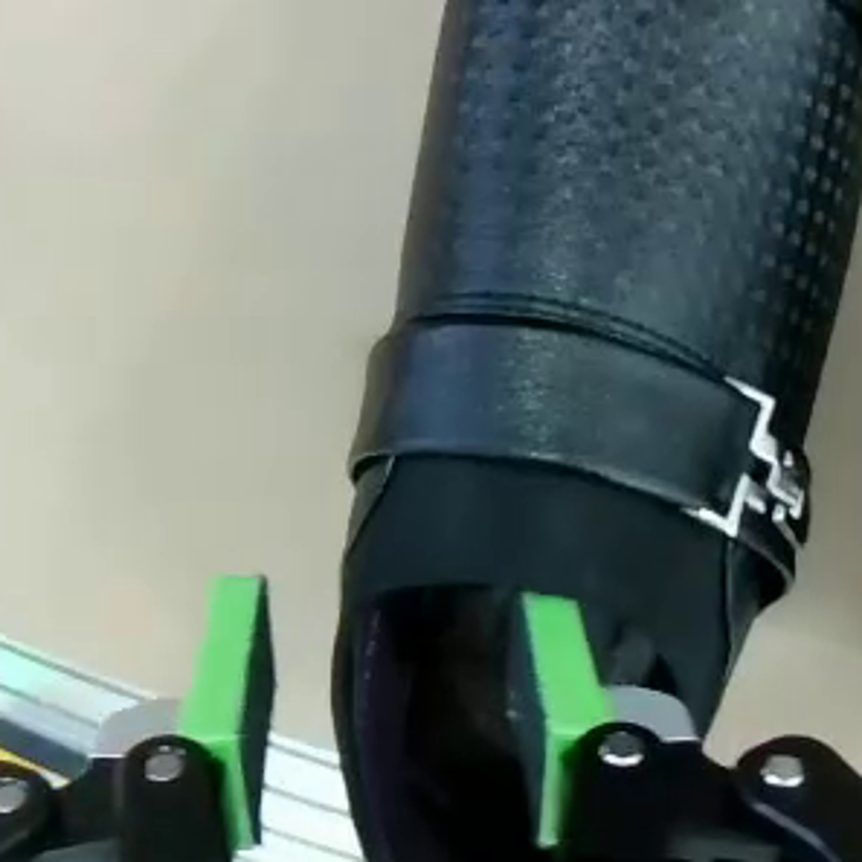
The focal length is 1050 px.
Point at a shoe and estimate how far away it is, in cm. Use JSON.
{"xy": [639, 198], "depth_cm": 15.8}
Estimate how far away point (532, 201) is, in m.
0.16
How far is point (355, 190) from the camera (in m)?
0.24
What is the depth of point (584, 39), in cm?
16.3
